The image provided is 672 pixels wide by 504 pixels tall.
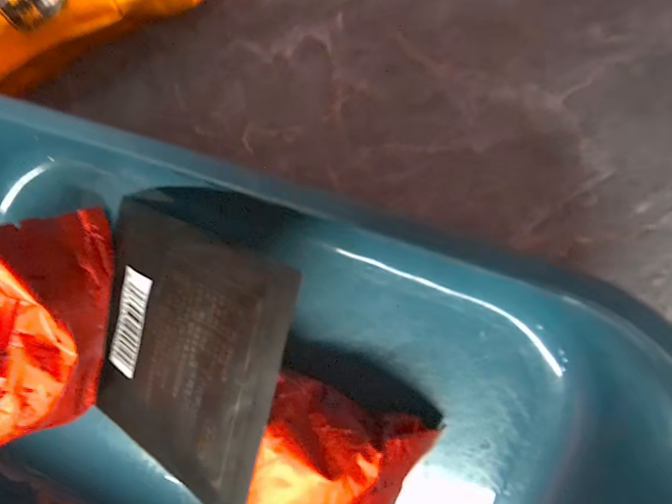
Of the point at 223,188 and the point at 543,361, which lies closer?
the point at 223,188

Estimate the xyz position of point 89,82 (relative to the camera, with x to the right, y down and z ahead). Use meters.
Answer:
(-0.094, -0.062, 0.209)

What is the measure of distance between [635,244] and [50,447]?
0.718 feet

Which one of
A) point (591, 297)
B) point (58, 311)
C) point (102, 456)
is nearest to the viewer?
point (591, 297)

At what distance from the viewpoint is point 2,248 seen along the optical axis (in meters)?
0.162

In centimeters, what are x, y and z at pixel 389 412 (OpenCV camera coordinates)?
(1.6, 5.2, 21.2)

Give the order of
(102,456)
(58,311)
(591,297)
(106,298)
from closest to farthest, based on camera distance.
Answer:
(591,297), (58,311), (106,298), (102,456)

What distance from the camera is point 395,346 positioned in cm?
21.0

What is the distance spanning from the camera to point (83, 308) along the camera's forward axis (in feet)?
0.583

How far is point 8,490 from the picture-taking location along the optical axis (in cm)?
21.6

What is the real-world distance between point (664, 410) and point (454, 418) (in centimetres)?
6.5

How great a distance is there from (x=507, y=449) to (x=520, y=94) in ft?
0.342

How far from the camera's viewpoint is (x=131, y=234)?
0.192m

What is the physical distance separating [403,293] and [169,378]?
0.082m

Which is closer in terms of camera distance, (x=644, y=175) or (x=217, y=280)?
(x=217, y=280)

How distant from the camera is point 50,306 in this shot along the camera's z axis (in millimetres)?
166

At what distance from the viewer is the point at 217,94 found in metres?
0.206

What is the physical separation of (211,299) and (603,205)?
11.7 cm

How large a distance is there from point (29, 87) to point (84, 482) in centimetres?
15.5

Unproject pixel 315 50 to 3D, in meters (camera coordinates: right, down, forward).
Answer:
(-0.009, -0.062, 0.203)

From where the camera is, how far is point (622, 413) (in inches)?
7.37

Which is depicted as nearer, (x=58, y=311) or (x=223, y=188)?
(x=223, y=188)

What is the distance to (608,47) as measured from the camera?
0.649 ft
